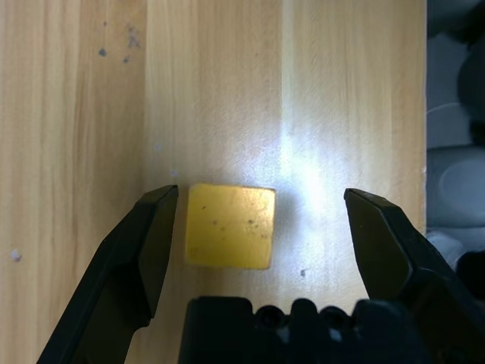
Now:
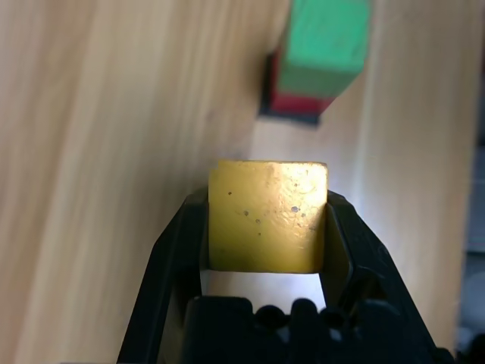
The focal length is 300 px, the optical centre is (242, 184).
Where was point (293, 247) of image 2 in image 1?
moved
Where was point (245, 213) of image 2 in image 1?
moved
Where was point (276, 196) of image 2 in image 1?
moved
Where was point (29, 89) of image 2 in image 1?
out of view
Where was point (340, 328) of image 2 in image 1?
on the gripper
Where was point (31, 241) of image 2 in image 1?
out of view
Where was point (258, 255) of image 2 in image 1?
moved
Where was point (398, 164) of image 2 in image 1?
[321, 12]
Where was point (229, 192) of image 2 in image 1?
moved
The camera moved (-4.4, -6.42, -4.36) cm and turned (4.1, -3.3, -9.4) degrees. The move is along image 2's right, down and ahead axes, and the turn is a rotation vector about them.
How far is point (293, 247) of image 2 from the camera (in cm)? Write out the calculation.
Same point in image 1: it moved, so can't triangulate
Estimated depth ≈ 10.1 cm
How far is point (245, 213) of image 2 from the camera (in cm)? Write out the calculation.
Same point in image 1: it moved, so can't triangulate
Estimated depth ≈ 10.0 cm
